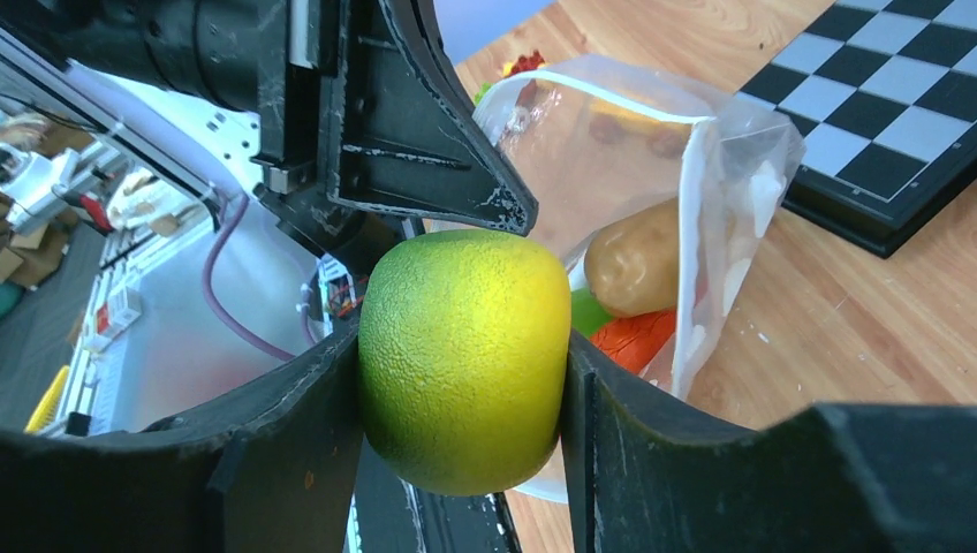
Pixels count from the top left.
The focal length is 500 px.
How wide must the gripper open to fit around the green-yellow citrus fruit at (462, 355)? approx. 5 centimetres
